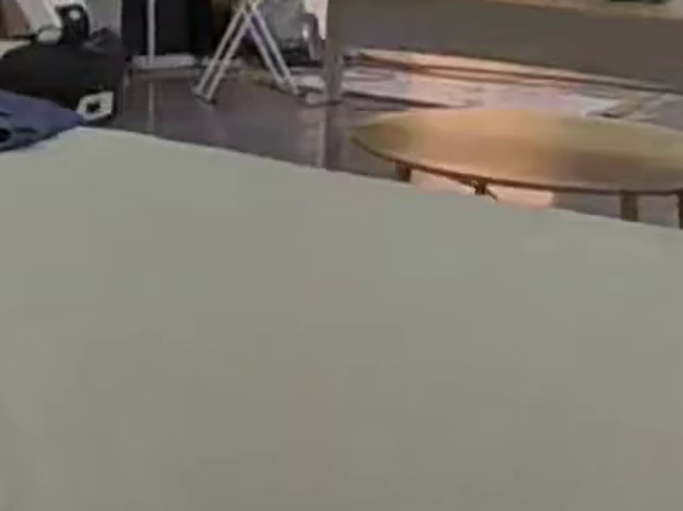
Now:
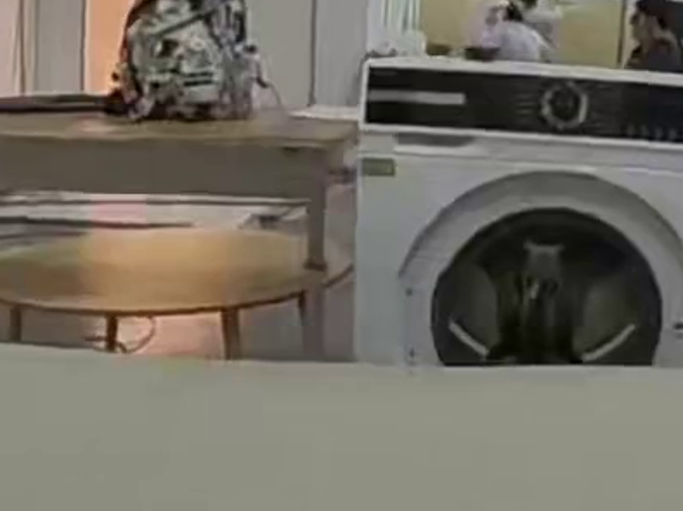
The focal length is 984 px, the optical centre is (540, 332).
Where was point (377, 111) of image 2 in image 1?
out of view
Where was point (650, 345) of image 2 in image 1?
out of view
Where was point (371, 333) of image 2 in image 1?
out of view
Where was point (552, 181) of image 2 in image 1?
out of view
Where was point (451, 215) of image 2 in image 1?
out of view
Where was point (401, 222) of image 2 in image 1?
out of view
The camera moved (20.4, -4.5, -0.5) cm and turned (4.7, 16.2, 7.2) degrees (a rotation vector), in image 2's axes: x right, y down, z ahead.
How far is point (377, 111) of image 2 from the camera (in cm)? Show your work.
Match in image 1: out of view, so can't triangulate
Estimated depth ≈ 136.2 cm
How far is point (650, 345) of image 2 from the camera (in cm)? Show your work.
Match in image 1: out of view, so can't triangulate
Estimated depth ≈ 148.8 cm
